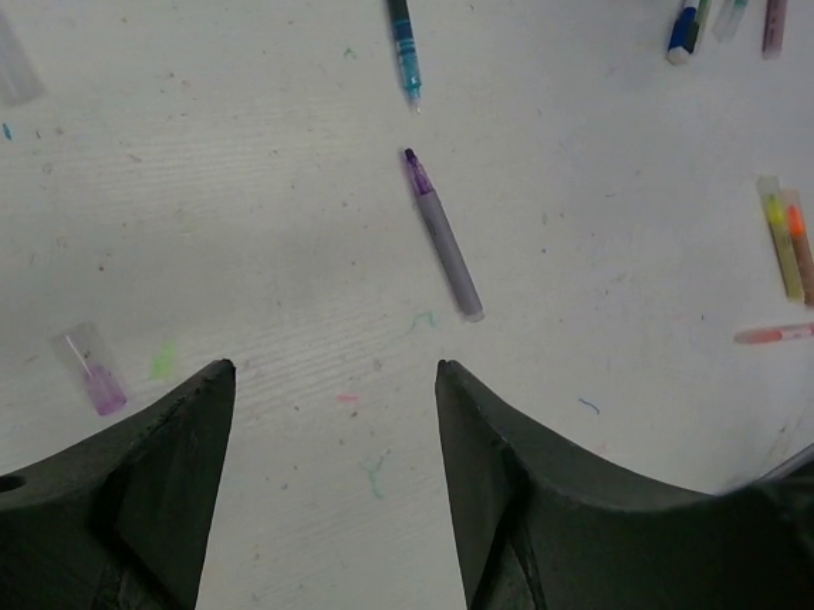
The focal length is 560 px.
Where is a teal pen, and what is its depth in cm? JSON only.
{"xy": [397, 6], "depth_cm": 28.5}
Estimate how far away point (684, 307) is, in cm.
41.8
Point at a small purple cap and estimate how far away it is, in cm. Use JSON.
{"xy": [93, 371], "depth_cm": 23.6}
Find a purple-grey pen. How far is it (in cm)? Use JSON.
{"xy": [443, 233], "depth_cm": 30.5}
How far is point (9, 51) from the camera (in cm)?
21.6
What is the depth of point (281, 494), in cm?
27.9
